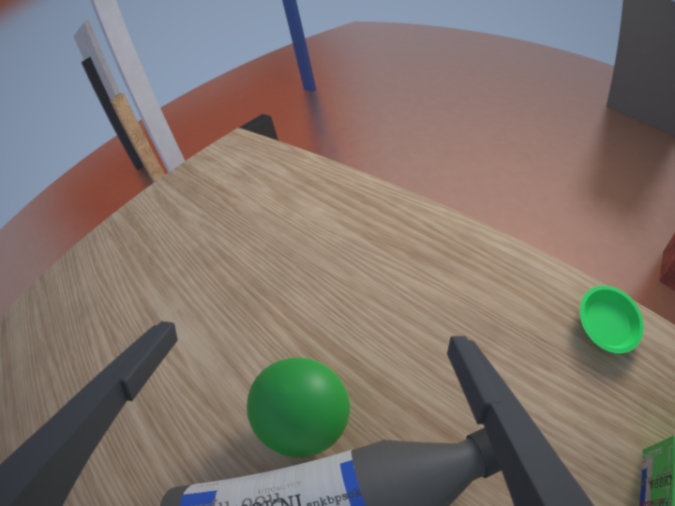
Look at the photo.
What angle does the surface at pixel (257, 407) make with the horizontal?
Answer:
36 degrees
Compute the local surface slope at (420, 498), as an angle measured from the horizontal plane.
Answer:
33 degrees
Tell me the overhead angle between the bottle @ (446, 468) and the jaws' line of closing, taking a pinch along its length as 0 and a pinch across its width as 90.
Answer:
18 degrees
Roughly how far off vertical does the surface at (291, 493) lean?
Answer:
68 degrees
